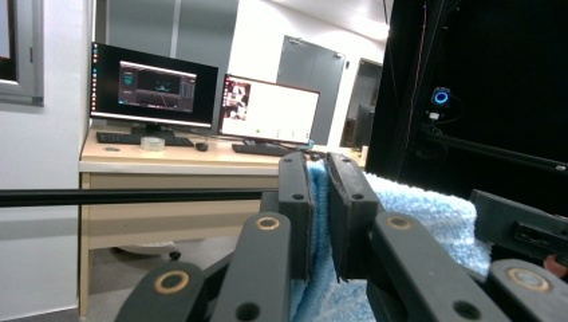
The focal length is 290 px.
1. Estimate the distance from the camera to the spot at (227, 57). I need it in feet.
About 6.0 feet
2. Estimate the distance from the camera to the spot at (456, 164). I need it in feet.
About 4.5 feet
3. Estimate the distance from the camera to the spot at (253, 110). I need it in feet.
About 5.7 feet
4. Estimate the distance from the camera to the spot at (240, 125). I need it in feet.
About 5.7 feet
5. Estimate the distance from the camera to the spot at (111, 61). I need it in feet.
About 4.6 feet
